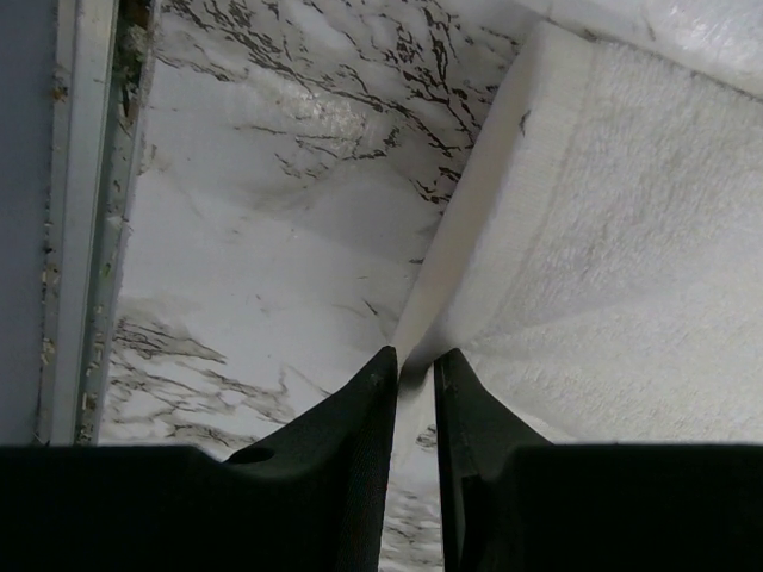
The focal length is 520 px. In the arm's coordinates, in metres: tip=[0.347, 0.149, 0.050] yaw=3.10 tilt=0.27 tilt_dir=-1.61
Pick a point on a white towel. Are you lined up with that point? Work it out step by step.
White towel: at (680, 285)
Going straight down, the gripper lands at: (417, 314)
Offset right in the picture ≈ 0.088 m
Offset up in the picture ≈ 0.004 m
Picture right, in the arm's axes = (cos(yaw), sin(yaw)) = (cos(3.10), sin(3.10)) = (-0.999, 0.042)
Picture up, in the arm's axes = (-sin(yaw), cos(yaw)) = (-0.042, -0.999)
Move = offset right * picture right + offset up * picture up = 0.088 * (-0.999, 0.042) + 0.004 * (-0.042, -0.999) = (-0.088, 0.000) m
Target = tip + move = (0.347, 0.149) + (-0.088, 0.000) = (0.259, 0.149) m
Distance to move = sqrt((-0.088)^2 + 0.000^2) = 0.088 m
Lined up (within 0.02 m)? 0.088 >= 0.02, so no
